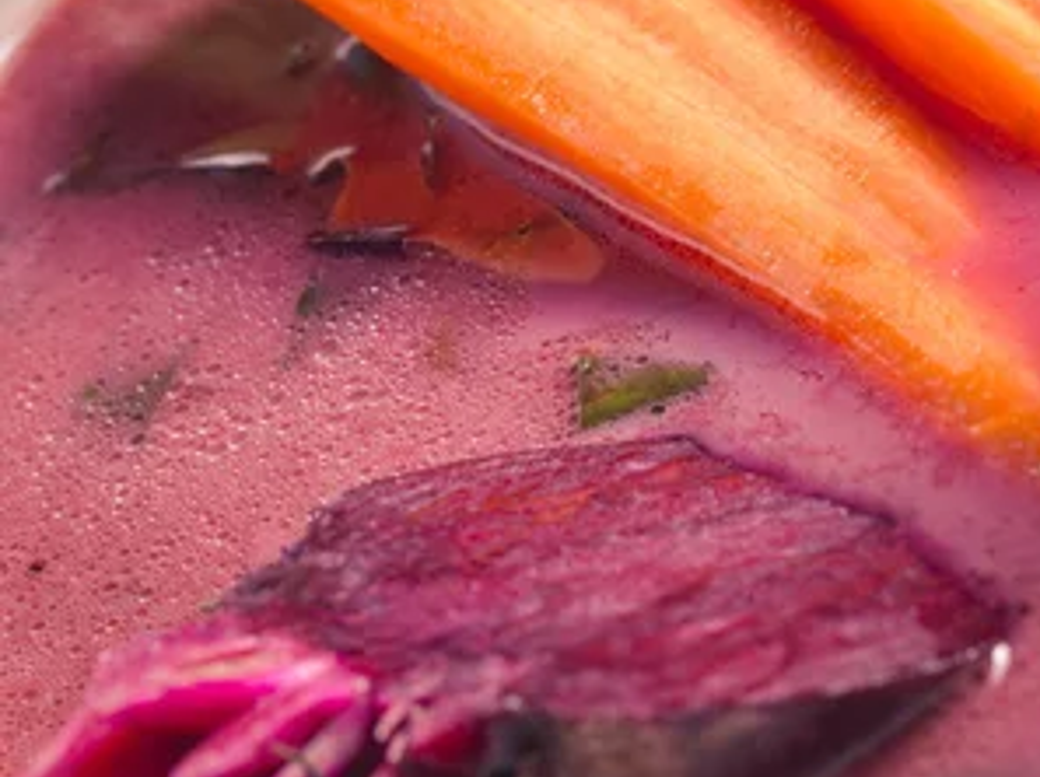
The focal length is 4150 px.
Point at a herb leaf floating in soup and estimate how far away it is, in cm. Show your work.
Position in the image: (632, 386)
Opposite edges: (576, 393), (709, 376)
Apparent span = √((709 − 576)² + (393 − 376)²) = 134 px
Real span ≈ 1.0 cm
Depth = focal length × real span ÷ apparent span = 4150 × 1.0 ÷ 134 = 31.0 cm
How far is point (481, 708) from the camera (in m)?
0.275
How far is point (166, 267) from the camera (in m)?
0.338
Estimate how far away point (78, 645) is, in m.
0.315
